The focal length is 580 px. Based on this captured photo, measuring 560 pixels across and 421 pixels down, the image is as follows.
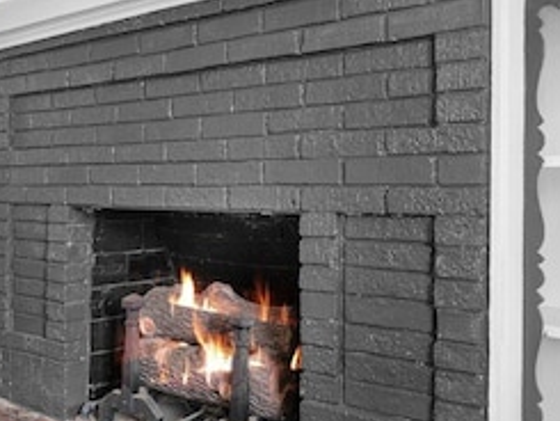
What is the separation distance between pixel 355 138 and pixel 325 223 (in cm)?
25

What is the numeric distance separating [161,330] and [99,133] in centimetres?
78

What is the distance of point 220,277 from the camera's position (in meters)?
2.36

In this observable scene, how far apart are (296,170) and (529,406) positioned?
0.84m

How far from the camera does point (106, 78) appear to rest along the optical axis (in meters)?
2.09

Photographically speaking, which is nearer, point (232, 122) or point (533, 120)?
point (533, 120)

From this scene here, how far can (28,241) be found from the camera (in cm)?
231

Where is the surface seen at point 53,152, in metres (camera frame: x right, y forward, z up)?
(-0.93, 2.25, 0.24)

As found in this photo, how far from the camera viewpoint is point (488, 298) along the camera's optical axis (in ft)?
5.01

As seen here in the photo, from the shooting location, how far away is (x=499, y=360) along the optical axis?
1.52 meters

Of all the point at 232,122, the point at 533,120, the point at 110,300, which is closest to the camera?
the point at 533,120

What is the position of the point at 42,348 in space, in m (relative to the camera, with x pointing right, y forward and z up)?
(-0.98, 2.24, -0.57)

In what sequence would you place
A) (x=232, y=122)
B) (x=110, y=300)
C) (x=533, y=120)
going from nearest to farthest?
(x=533, y=120) < (x=232, y=122) < (x=110, y=300)

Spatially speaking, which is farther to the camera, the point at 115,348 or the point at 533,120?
the point at 115,348

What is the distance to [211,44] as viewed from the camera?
1.85 meters

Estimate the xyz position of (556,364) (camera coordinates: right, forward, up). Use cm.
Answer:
(73, 171, -43)

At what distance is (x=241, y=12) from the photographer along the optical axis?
1804mm

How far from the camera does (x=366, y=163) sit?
164 centimetres

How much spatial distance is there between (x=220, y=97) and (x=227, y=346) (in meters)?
0.87

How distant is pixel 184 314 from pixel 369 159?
2.97ft

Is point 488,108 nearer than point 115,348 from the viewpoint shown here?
Yes

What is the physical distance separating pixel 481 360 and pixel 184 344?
1050 mm

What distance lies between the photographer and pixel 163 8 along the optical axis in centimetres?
192
